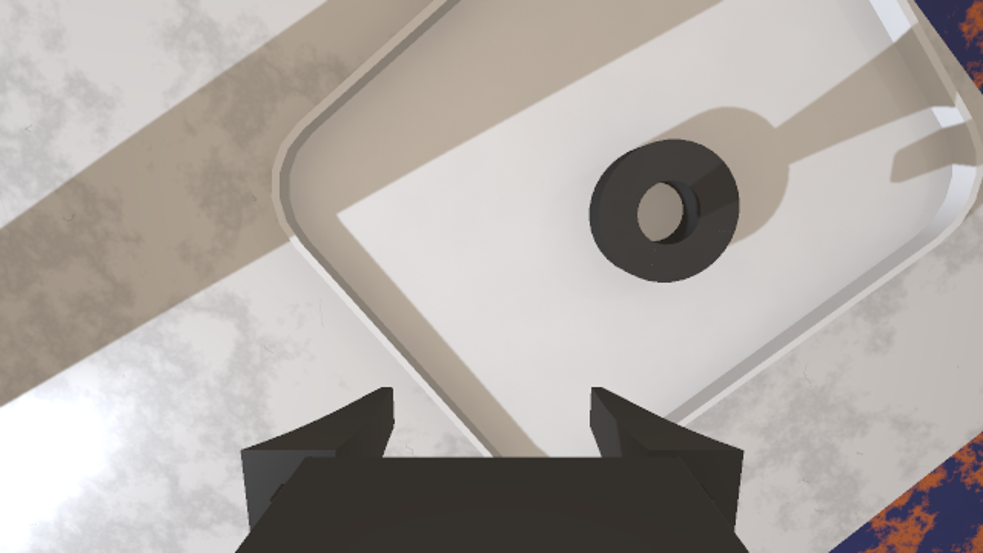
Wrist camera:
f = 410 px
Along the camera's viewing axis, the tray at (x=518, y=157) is 22.0 cm out.
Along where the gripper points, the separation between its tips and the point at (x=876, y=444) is 9.9 cm.
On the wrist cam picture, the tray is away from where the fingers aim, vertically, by 9.5 cm up.
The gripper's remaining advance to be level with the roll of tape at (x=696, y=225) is 7.5 cm.
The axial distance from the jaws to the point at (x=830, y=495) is 9.8 cm.
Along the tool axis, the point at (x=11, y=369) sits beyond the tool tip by 8.9 cm.
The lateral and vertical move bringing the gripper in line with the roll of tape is 10.4 cm right and 6.0 cm up.
